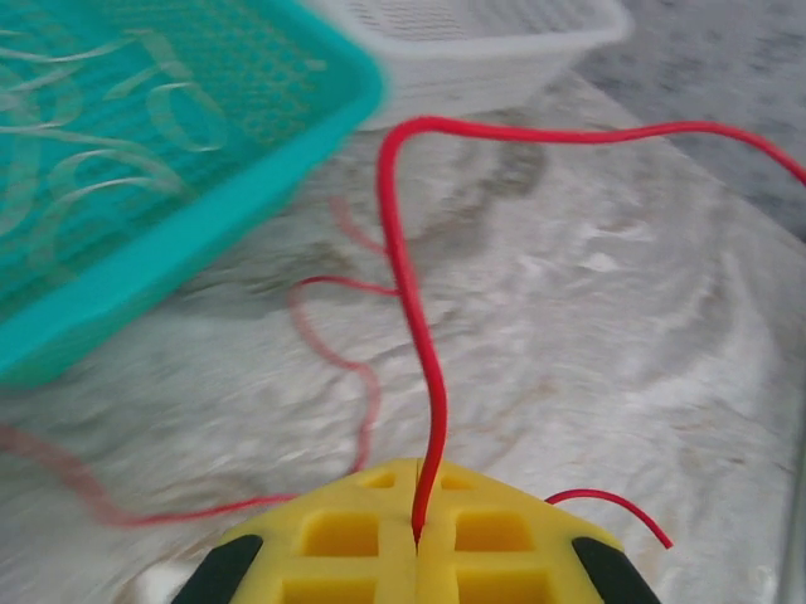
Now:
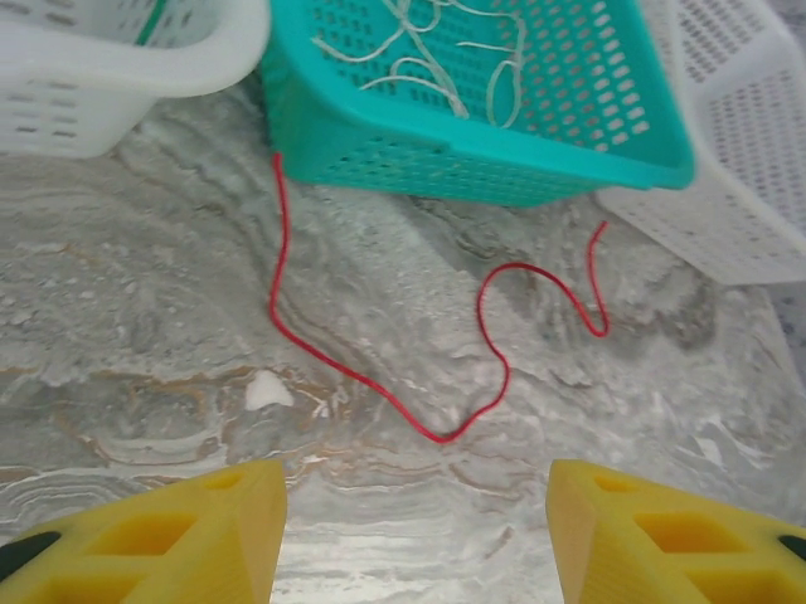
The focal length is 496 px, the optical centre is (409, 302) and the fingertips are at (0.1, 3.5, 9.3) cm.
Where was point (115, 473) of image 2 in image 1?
out of view
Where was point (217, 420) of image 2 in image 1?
out of view
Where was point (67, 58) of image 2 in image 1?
out of view
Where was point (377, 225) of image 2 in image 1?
[159, 348]
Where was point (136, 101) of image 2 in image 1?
out of view
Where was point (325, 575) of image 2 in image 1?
out of view
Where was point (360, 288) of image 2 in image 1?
[184, 418]
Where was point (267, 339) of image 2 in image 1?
[129, 540]
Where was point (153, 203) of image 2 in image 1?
out of view
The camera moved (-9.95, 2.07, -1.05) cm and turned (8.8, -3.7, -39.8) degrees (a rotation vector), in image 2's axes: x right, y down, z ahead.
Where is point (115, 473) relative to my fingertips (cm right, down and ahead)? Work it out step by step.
Same point in image 1: out of view, so can't triangulate
Estimated depth ≈ 18.3 cm
Right of the camera ≈ -11.0 cm
Down from the camera ≈ 6.4 cm
From the fingertips = (right, down, depth) − fingertips = (-11.0, 6.4, 18.3) − (0.1, 3.5, 9.3) = (-11.1, 2.9, 9.0) cm
Between the fingers? no
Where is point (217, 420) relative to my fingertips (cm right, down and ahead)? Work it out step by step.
Same point in image 1: out of view, so can't triangulate
Estimated depth ≈ 20.8 cm
Right of the camera = (x − centre x) × depth ÷ focal length = (217 − 409) × 20.8 ÷ 496 = -8.1 cm
Down from the camera = (y − centre y) × depth ÷ focal length = (420 − 302) × 20.8 ÷ 496 = 4.9 cm
From the fingertips = (right, down, depth) − fingertips = (-8.1, 4.9, 20.8) − (0.1, 3.5, 9.3) = (-8.2, 1.4, 11.5) cm
Between the fingers? no
